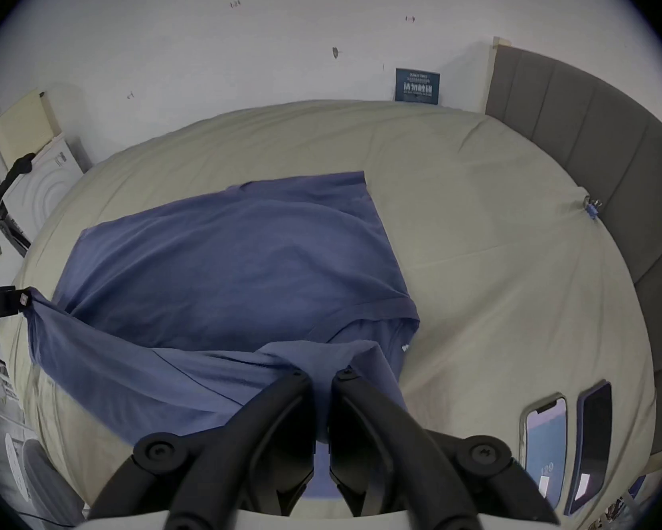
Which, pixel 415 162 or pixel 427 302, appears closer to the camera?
pixel 427 302

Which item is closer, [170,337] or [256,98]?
[170,337]

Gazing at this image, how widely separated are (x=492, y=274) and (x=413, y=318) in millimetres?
113

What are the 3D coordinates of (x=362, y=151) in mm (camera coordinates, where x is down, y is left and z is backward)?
(-203, -58, -370)

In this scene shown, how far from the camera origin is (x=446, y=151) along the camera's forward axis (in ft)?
1.189

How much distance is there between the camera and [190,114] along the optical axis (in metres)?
0.738

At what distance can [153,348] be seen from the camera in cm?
17.2

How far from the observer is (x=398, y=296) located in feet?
0.652

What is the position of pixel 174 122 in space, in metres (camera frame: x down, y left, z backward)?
(-0.671, 0.732, -0.755)

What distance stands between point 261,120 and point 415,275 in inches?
24.04

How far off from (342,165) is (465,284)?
25.4cm

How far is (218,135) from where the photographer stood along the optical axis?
1.687ft

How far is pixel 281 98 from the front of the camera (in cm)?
73.1

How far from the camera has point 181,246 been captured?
0.258 metres

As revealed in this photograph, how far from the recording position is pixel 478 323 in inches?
7.19

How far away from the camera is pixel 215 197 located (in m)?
0.302

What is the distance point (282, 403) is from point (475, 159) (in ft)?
1.531

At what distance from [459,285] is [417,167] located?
8.60 inches

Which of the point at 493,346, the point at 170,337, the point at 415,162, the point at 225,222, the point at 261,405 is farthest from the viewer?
the point at 415,162

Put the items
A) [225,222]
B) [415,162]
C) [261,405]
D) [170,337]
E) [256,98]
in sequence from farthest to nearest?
1. [256,98]
2. [415,162]
3. [225,222]
4. [170,337]
5. [261,405]

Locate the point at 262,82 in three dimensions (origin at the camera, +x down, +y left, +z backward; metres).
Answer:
(-0.712, 0.263, -0.671)

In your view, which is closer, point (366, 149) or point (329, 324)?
point (329, 324)

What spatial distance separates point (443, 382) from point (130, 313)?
34.6cm
